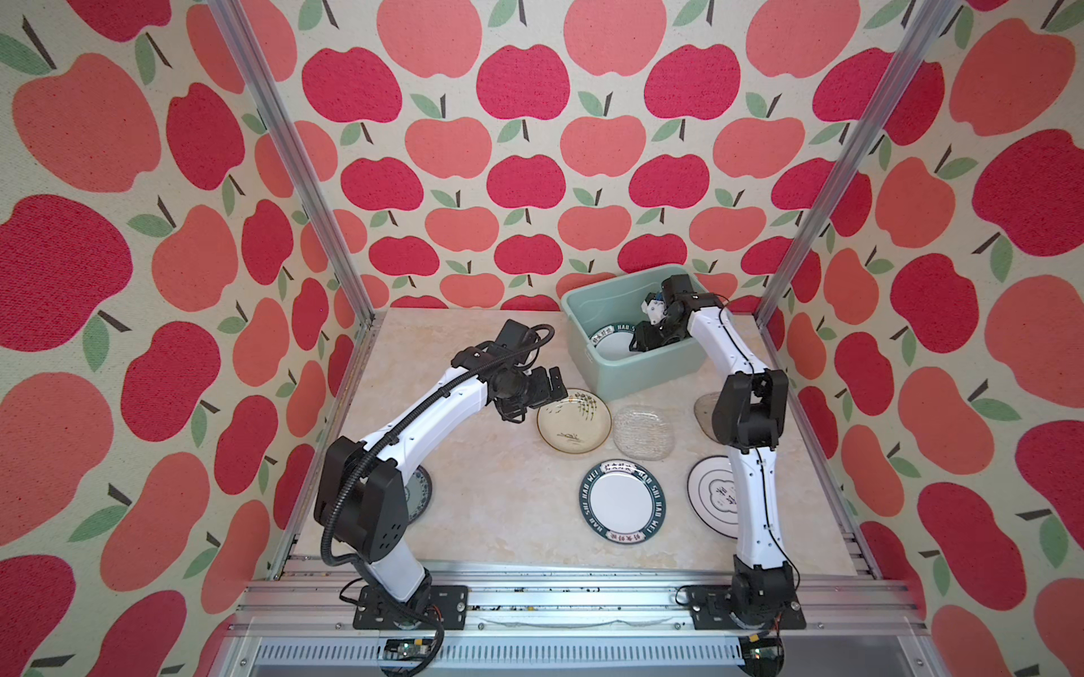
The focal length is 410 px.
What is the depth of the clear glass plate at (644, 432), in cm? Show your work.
True span ≈ 15.1 cm
Edges: (612, 432), (677, 432)
Span in the image = 677 - 612 = 65 px
Distance from the camera = focal length · true span / span in the image = 410 · 15.1 / 65 = 95.2 cm
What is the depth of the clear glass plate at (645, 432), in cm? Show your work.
True span ≈ 14.4 cm
Edges: (645, 403), (645, 462)
Span in the image = 462 - 403 = 59 px
Distance from the camera = focal length · true span / span in the image = 410 · 14.4 / 59 = 100.1 cm
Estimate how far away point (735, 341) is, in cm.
71.2
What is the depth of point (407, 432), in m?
0.496
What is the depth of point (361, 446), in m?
0.471
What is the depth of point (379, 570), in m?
0.540
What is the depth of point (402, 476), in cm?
46.5
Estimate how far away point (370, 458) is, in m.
0.454
